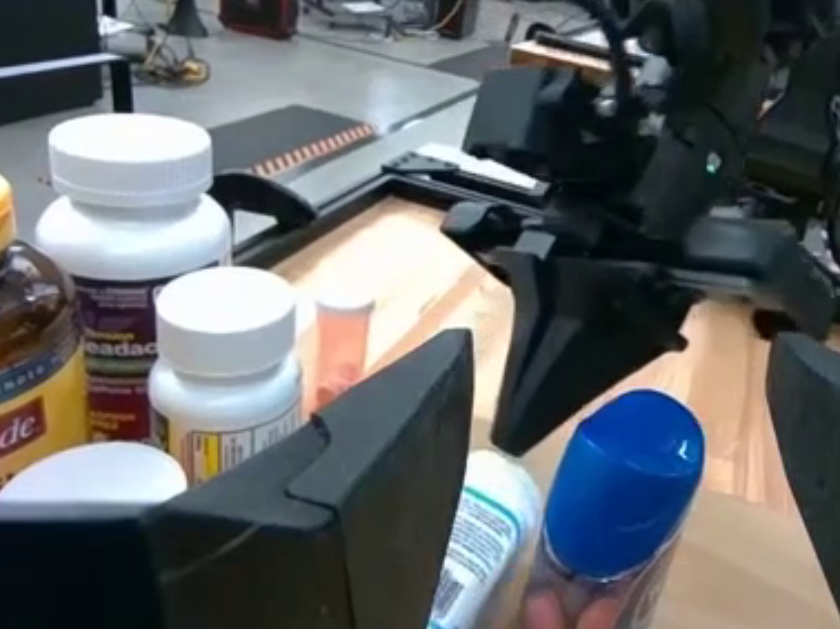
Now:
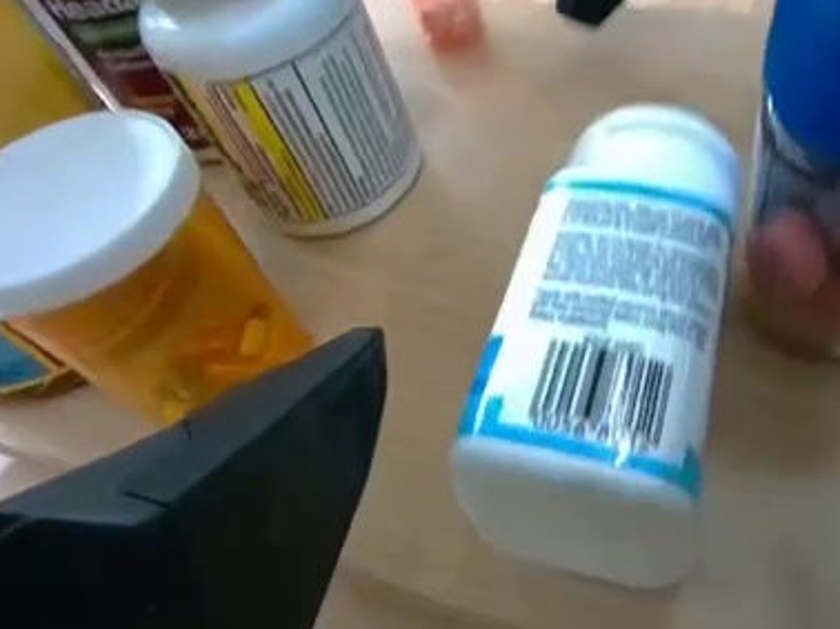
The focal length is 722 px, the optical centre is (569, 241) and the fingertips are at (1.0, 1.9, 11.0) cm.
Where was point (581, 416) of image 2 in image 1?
out of view
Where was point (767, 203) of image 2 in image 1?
[535, 583]
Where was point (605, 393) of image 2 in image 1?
out of view
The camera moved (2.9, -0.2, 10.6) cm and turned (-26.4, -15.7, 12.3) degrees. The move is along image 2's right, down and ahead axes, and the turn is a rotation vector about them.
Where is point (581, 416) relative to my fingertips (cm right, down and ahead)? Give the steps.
Match in image 1: out of view, so can't triangulate
Estimated depth ≈ 9.9 cm
Right of the camera = (x − centre x) × depth ÷ focal length = (581 − 569) × 9.9 ÷ 722 = 0.2 cm
Down from the camera = (y − centre y) × depth ÷ focal length = (416 − 241) × 9.9 ÷ 722 = 2.4 cm
From the fingertips = (right, down, depth) − fingertips = (0.2, 2.4, 9.9) − (1.0, 1.9, 11.0) = (-0.8, 0.5, -1.1) cm
Would the fingertips close on that exact spot? yes
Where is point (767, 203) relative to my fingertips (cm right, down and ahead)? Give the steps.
Match in image 1: (535, 583)
Lens distortion: small
With the camera's turn undone = (535, 583) rotated by (26.4, 15.7, -12.3) degrees = (766, 212)
Shift in y = 212 − 203 = 9 px, too small to triangulate
Estimated depth ≈ 13.1 cm
Right of the camera = (x − centre x) × depth ÷ focal length = (767 − 569) × 13.1 ÷ 722 = 3.6 cm
Down from the camera = (y − centre y) × depth ÷ focal length = (203 − 241) × 13.1 ÷ 722 = -0.7 cm
From the fingertips = (right, down, depth) − fingertips = (3.6, -0.7, 13.1) − (1.0, 1.9, 11.0) = (2.6, -2.6, 2.1) cm
Would the fingertips close on that exact spot? no
